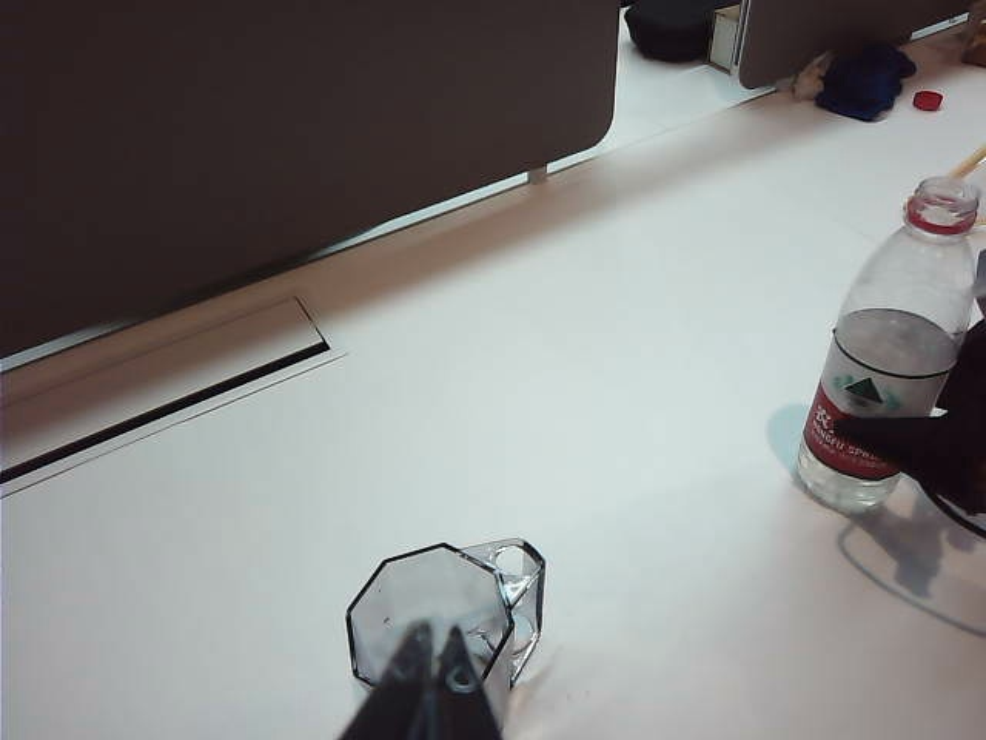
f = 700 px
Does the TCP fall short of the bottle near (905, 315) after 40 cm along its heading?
no
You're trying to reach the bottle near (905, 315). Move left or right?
right
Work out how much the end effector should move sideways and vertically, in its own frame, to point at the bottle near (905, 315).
right: 21.7 cm; down: 7.4 cm
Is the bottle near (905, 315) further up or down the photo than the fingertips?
up
